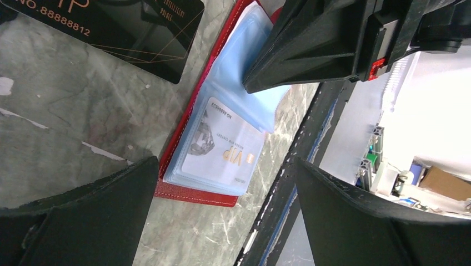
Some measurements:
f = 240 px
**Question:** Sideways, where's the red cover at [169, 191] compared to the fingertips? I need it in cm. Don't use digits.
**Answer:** left by four centimetres

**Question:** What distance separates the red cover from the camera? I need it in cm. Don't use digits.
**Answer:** seventeen centimetres

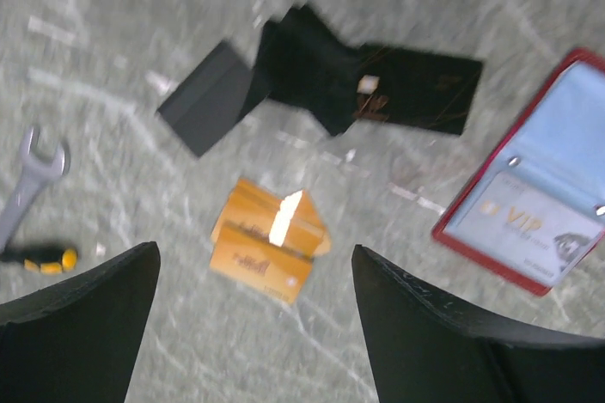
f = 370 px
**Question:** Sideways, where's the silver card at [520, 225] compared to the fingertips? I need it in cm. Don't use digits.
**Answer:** right by nineteen centimetres

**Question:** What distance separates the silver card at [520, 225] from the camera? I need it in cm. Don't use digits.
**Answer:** twenty-eight centimetres

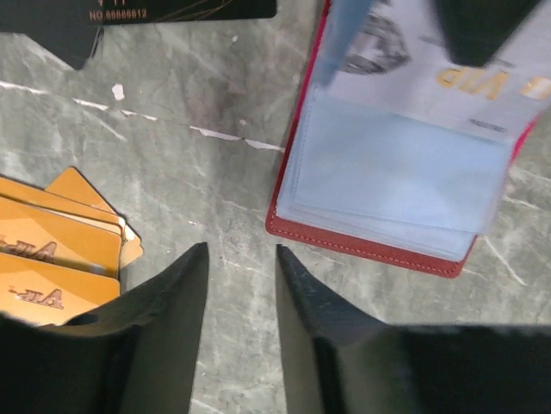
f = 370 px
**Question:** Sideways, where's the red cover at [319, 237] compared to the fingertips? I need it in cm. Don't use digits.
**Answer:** right by four centimetres

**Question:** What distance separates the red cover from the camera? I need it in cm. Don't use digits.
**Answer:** nineteen centimetres

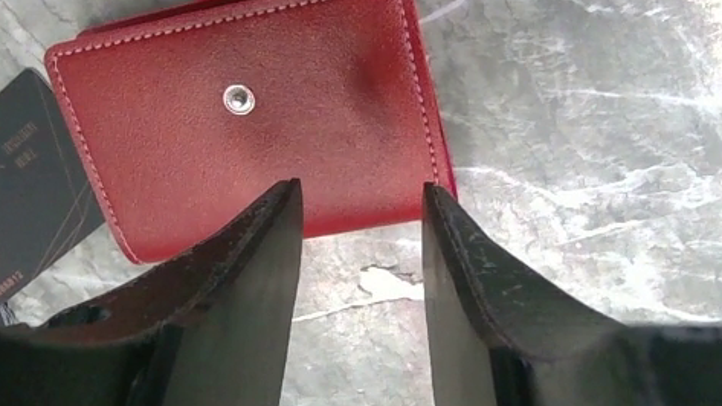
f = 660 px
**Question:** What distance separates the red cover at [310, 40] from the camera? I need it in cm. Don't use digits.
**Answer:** eighteen centimetres

